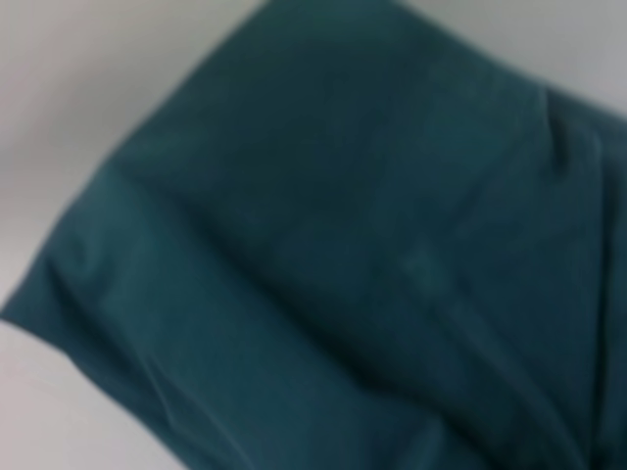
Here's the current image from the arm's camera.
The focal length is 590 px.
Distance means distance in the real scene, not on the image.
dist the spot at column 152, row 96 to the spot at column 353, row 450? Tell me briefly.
I get 0.209 meters.
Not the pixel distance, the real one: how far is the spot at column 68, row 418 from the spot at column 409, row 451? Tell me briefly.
They're about 0.150 meters apart.
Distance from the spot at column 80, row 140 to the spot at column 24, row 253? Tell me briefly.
Somewhere around 0.066 meters.
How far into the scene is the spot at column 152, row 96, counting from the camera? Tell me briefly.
Maybe 0.319 meters.
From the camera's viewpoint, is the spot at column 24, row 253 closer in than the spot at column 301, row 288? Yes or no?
No
